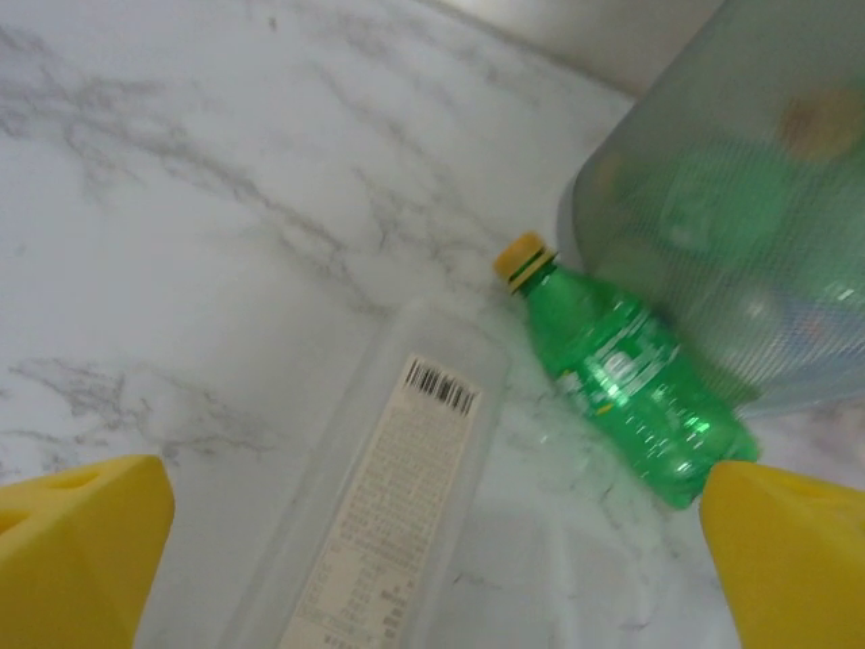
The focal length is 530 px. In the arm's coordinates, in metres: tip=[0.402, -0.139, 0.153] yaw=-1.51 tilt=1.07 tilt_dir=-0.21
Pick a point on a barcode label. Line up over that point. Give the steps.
Barcode label: pixel (393, 502)
Where the gripper would land: (321, 532)
Gap right in the picture: about 0.023 m
Gap up in the picture: about 0.011 m
Picture right, in the arm's axes = (cos(yaw), sin(yaw)) = (cos(-1.51), sin(-1.51)) = (0.061, -0.998)
Picture up, in the arm's axes = (-sin(yaw), cos(yaw)) = (0.998, 0.061)
Move = gap right * picture right + gap up * picture up = 0.023 * (0.061, -0.998) + 0.011 * (0.998, 0.061) = (0.012, -0.022) m
Goal = tip + move = (0.402, -0.139) + (0.012, -0.022) = (0.414, -0.161) m
Distance to move = sqrt(0.012^2 + (-0.022)^2) = 0.025 m
Lined up already (within 0.02 m)? 0.025 >= 0.02, so no
